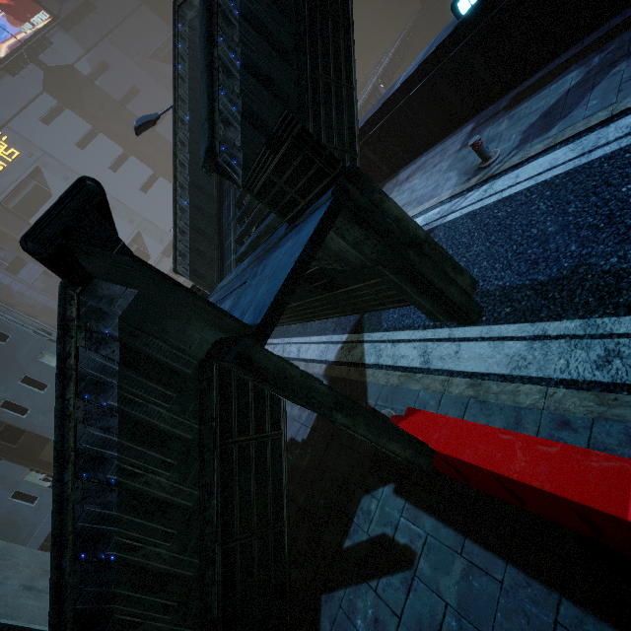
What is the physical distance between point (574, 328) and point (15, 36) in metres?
88.8

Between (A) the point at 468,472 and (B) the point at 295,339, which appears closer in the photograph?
(A) the point at 468,472

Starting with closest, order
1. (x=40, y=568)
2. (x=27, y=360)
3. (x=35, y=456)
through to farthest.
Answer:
(x=40, y=568) < (x=27, y=360) < (x=35, y=456)

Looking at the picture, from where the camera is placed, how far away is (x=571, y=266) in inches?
154

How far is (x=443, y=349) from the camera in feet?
16.0

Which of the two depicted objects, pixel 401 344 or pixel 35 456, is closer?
pixel 401 344

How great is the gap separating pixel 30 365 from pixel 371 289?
22455mm

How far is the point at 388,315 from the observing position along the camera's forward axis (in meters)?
6.61

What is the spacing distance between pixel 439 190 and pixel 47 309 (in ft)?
192

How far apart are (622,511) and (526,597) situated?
143cm

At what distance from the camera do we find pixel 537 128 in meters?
6.06

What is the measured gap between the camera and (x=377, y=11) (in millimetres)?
54531

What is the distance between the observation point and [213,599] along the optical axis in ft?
7.68

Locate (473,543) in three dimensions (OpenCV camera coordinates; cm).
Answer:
(154, 222, 307)

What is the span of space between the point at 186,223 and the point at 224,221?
0.99 meters

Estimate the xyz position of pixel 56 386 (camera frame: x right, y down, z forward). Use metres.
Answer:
(-1.59, 0.44, 1.94)

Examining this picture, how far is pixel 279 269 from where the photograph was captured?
216 cm

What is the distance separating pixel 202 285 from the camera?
6.83 metres

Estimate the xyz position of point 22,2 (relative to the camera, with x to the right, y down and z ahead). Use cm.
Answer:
(-5137, -5482, 5525)

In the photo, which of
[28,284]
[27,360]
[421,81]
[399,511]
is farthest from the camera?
[28,284]

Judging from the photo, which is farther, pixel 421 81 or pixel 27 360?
pixel 27 360

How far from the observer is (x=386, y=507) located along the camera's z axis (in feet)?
13.3

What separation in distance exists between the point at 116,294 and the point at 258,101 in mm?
2160
